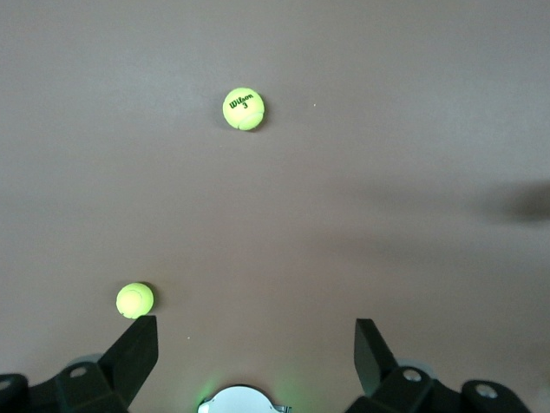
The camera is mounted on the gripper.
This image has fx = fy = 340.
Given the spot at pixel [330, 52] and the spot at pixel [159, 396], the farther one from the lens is the spot at pixel [159, 396].
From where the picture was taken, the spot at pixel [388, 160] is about 61.5 cm away.
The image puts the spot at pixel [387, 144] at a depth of 60.9 cm.
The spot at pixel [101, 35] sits 58.9 cm from the camera.
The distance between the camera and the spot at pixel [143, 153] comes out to 63.0 cm.
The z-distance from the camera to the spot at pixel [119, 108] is 61.5 cm.
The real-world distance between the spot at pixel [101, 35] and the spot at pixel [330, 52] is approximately 40.3 cm.
